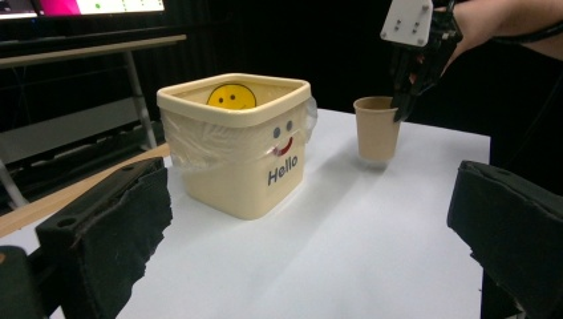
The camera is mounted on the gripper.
[request] Estimate depth: the tan paper cup at (377, 129). I need it in meters. No need to be exact.
[reply] 0.41 meters
[request] i need the depth for the plastic liner at (201, 141)
I need it in meters. No need to be exact.
[reply] 0.34 meters
[request] Please tell me whether the point at (97, 76) or the cream tub at (241, 152) is farther from the camera.
[reply] the point at (97, 76)
[request] From where the camera sits, does the point at (140, 112) lie nearer than the point at (513, 242)? Yes or no?
[reply] no
[request] Please compare the point at (260, 197) and the point at (422, 255) and say which is nearer to the camera.
[reply] the point at (422, 255)
[request] Is the point at (181, 138) further away from the camera than the point at (422, 258)? Yes or no?
[reply] yes
[request] Estimate the true distance between the tan paper cup at (377, 129) and the cream tub at (241, 152). I need it in meters. No need to be exact.
[reply] 0.20 meters
